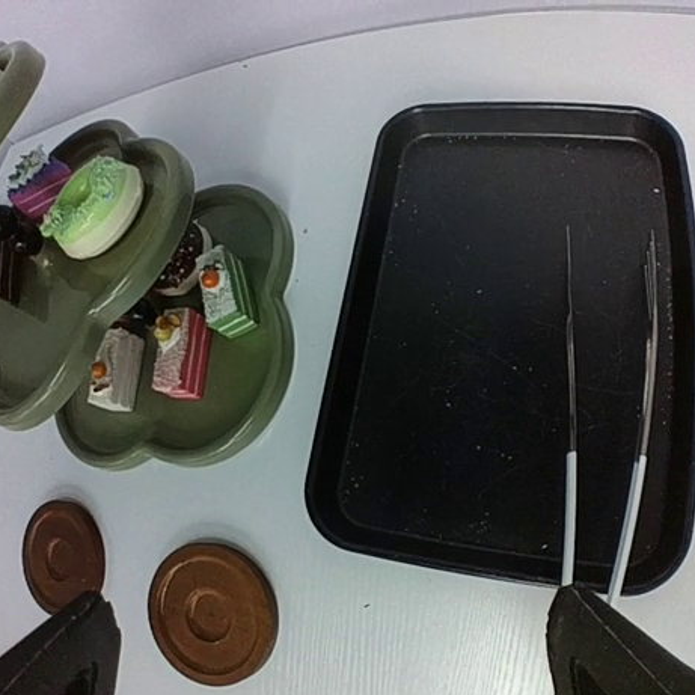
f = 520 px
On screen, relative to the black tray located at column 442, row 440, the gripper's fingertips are lower.
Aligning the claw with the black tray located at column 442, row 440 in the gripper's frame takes 7 centimetres to the right and 10 centimetres down.
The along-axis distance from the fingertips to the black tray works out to 21 centimetres.
